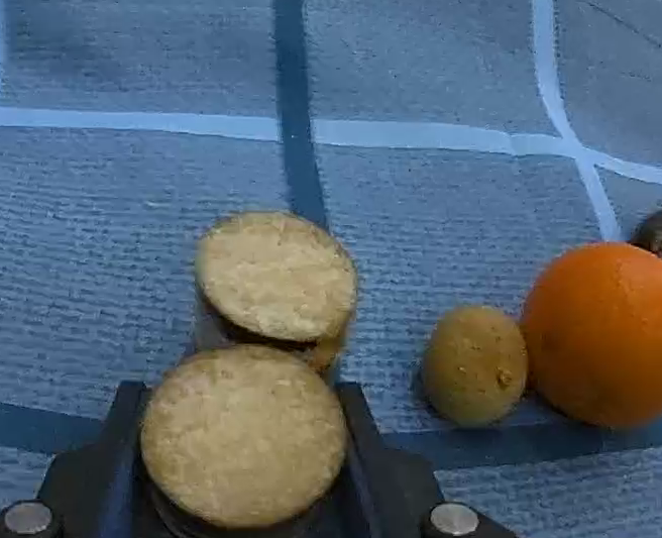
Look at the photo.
The camera's distance to the spot at pixel <332, 203> comes out to 17.7 centimetres.
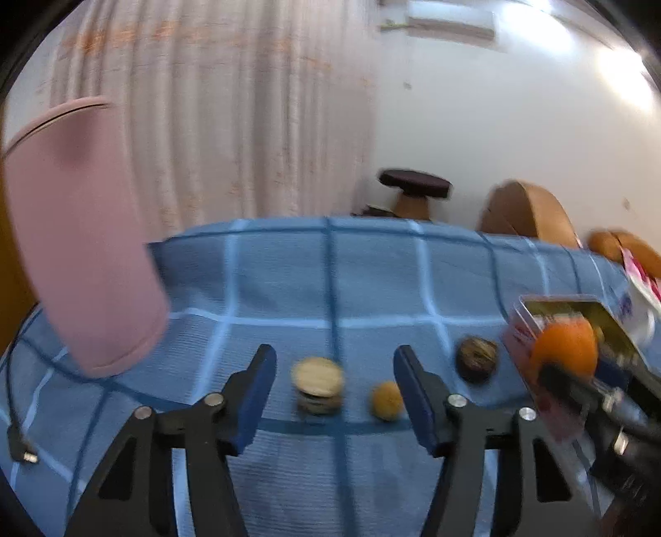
The camera's distance to the spot at pixel <297, 489> comes out to 11.5 centimetres.
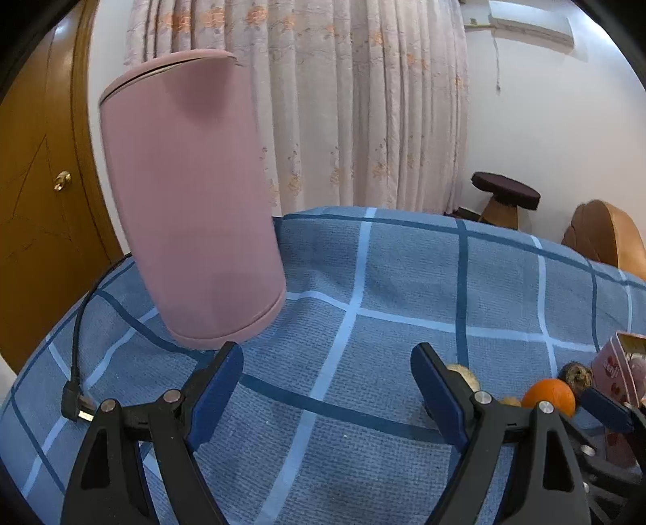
The camera's distance to the spot at pixel <438, 111> comes out to 141.7 centimetres.
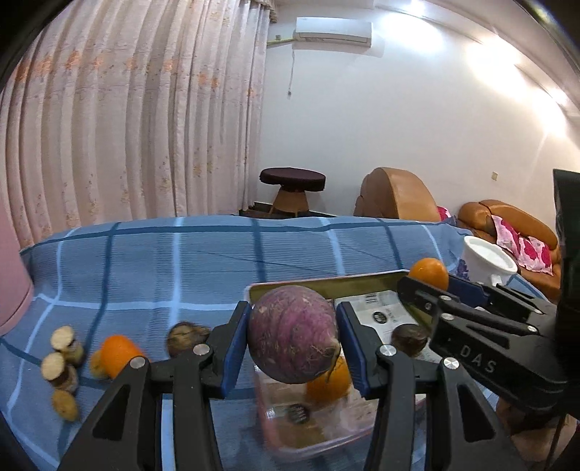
The camera's distance to the spot at pixel <152, 150> comes out to 98.6 centimetres.
